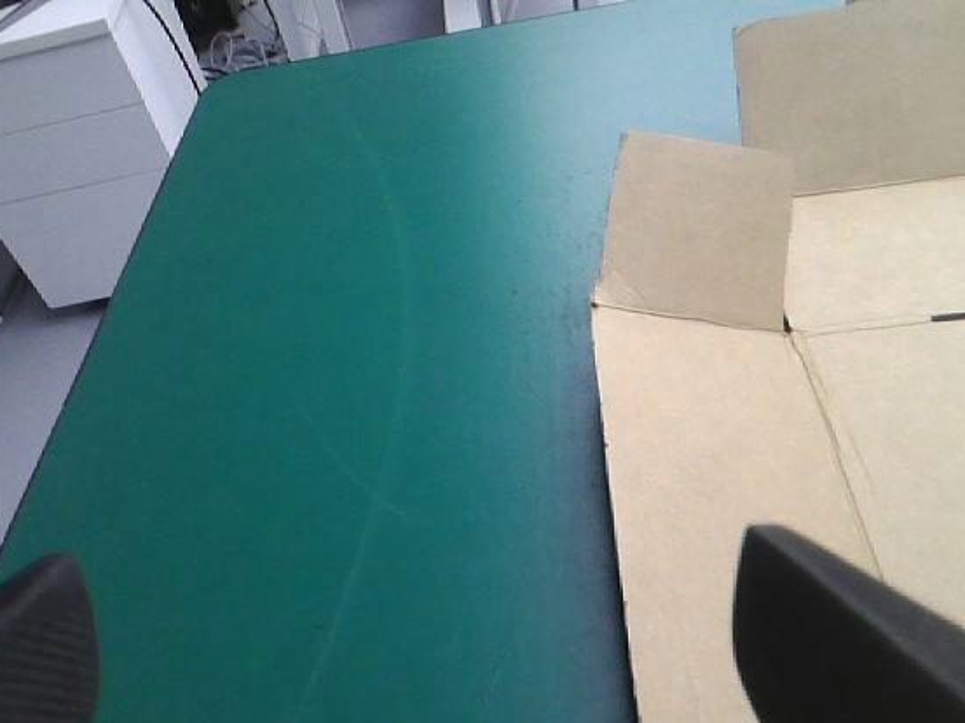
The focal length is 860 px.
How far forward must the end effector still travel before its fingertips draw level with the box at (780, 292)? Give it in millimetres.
Around 311 mm to go.

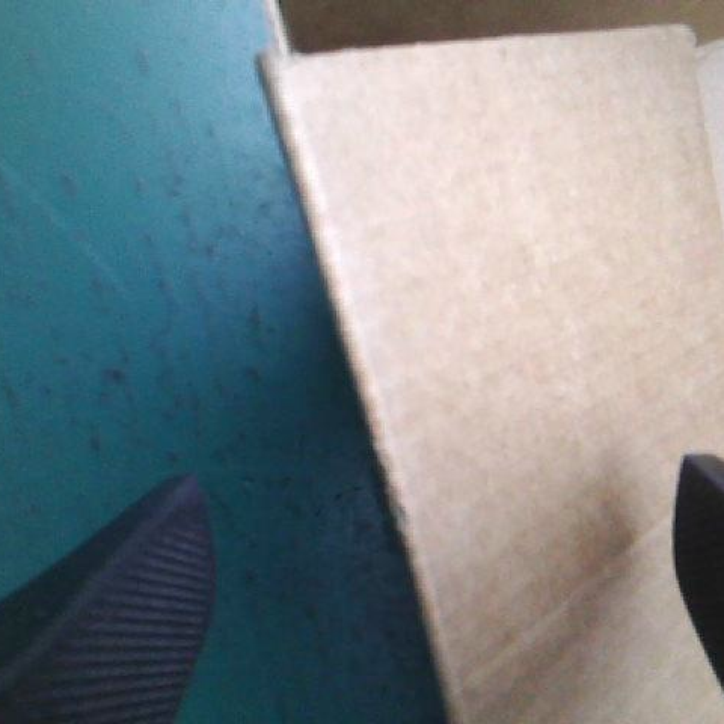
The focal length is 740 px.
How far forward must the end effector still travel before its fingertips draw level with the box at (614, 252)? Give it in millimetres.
Around 26 mm to go.

